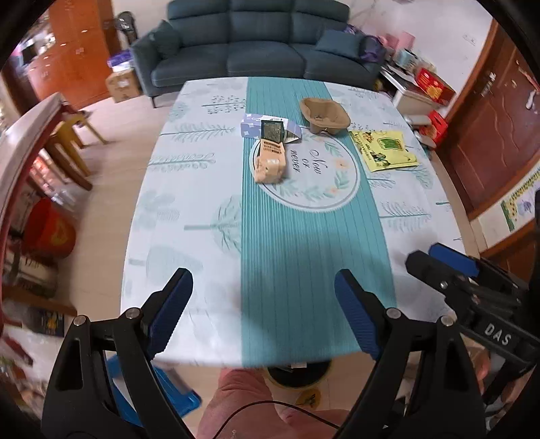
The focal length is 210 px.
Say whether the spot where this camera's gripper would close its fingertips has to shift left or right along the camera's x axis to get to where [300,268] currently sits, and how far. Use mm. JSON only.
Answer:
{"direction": "right", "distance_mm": 49}

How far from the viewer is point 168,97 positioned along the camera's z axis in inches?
61.26

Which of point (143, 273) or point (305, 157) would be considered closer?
point (143, 273)

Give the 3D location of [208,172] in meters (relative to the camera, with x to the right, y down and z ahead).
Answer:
(-0.097, -0.070, 0.345)

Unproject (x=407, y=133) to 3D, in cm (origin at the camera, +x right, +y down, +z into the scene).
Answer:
(40.3, -22.6, 45.9)

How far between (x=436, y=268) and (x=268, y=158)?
0.253 m

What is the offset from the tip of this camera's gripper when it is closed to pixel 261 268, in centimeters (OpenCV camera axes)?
(-0.4, 4.0, 14.3)

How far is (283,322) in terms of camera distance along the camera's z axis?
9.48 inches

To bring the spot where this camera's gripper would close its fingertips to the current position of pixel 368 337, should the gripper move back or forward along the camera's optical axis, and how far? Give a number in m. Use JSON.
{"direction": "back", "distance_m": 0.063}

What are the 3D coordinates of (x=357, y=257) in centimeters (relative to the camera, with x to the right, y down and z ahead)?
(13.8, 6.7, 28.7)

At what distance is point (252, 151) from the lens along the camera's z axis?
14.64 inches

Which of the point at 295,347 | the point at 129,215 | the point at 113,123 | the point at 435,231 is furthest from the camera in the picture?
the point at 113,123

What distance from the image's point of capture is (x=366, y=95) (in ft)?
1.741

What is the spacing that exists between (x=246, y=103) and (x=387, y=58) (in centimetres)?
225.3

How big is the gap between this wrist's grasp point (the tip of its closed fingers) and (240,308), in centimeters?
14.9

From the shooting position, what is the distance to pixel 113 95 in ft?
4.835

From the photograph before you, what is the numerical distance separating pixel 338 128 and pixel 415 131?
1.606 meters

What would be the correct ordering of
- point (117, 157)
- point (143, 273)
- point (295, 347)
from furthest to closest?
point (117, 157)
point (143, 273)
point (295, 347)

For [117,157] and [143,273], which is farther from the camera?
[117,157]

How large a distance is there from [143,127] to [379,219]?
1701mm

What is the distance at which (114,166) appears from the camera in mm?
1168

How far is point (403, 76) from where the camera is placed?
1.316 meters

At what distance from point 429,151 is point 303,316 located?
6.945 feet

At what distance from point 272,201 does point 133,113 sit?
1.874 metres

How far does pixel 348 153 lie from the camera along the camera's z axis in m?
0.389

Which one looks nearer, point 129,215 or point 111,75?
point 129,215

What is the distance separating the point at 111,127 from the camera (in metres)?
1.370
